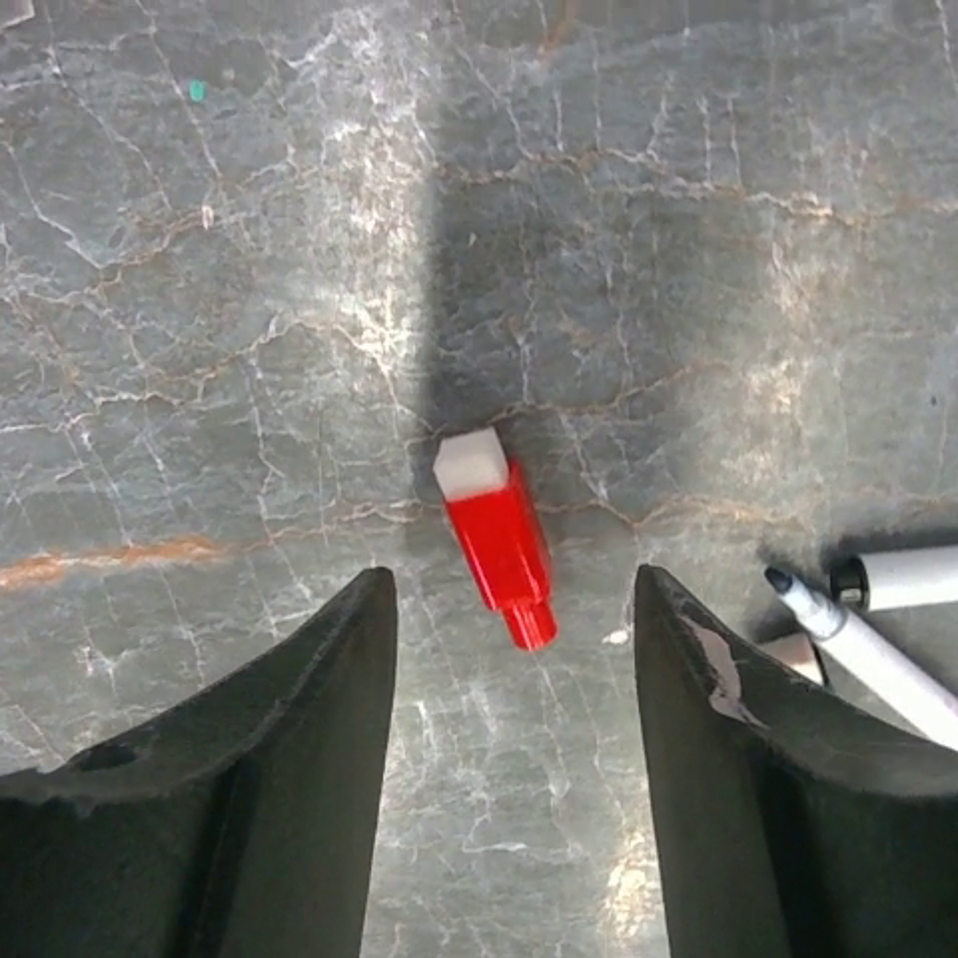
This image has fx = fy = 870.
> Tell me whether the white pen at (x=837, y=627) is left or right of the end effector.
right
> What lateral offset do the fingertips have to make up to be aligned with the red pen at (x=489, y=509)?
0.4 cm left
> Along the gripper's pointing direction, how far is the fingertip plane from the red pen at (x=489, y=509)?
0.9 cm
